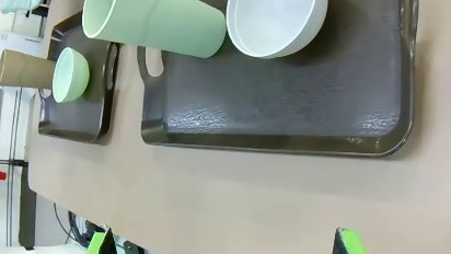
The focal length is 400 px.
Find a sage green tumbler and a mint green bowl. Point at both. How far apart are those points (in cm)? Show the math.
Sage green tumbler: at (130, 8), depth ≈ 38.5 cm
Mint green bowl: at (72, 71), depth ≈ 72.3 cm
Gap in the image plane ≈ 18.7 cm
Depth gap = 72.3 - 38.5 = 33.8 cm
Straight-line distance = sqrt(gap in the image plane^2 + depth gap^2) = sqrt(18.7^2 + 33.8^2) = 38.6 cm
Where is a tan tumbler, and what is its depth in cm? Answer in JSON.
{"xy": [21, 69], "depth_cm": 80.3}
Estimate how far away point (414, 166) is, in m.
0.305
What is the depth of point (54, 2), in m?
1.090
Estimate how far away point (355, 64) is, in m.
0.353
